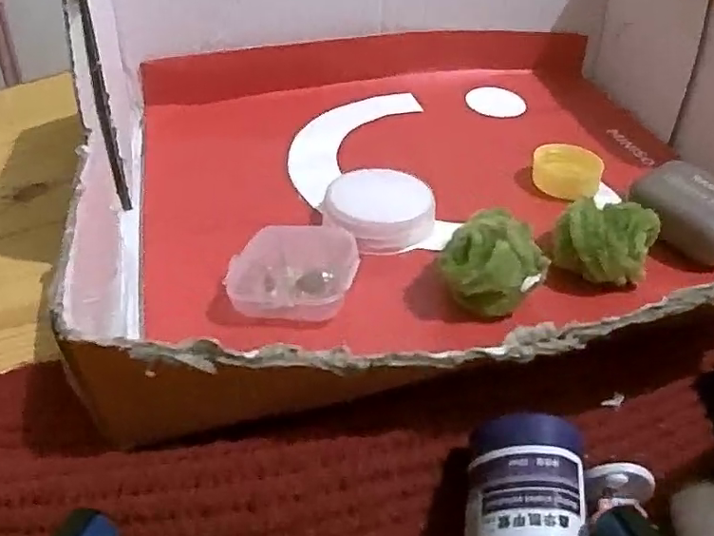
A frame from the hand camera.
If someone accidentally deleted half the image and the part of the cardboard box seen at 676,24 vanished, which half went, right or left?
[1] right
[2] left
[1] right
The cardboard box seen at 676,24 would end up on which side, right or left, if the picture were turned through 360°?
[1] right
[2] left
[1] right
